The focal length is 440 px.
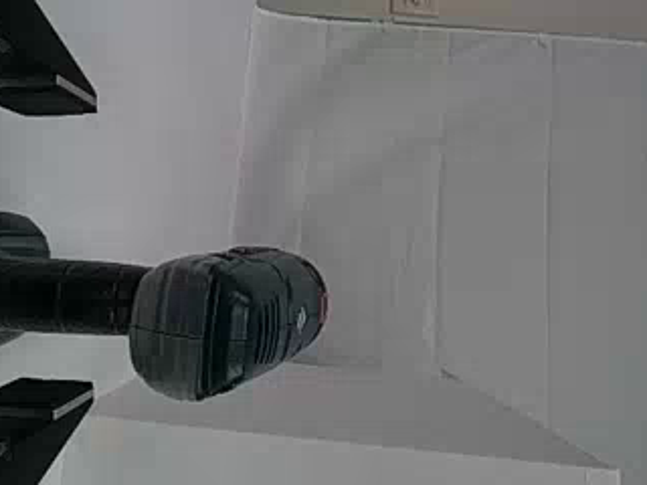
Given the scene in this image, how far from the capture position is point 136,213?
0.408 m

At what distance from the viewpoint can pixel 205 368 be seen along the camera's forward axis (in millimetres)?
121

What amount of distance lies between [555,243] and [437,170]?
0.290 metres

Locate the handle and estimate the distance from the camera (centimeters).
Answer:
(55,296), 14.9 centimeters

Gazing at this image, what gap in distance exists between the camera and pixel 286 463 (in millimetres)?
317

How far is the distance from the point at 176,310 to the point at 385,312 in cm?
81.9

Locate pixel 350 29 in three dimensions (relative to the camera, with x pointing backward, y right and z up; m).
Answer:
(-0.976, 0.059, 0.474)

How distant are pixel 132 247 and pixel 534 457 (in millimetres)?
383

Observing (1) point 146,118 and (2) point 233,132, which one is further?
(2) point 233,132

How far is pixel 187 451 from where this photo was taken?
12.38 inches

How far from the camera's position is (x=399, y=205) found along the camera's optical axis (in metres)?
0.941

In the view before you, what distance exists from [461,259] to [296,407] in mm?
634

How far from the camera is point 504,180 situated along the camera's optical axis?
0.962m

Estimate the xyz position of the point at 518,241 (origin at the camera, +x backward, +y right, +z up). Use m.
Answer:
(-0.950, 0.410, 0.002)

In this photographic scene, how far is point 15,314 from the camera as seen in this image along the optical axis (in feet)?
0.489

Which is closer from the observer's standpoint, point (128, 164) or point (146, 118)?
point (128, 164)

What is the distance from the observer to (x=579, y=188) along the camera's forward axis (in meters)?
0.971

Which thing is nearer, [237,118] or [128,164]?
[128,164]
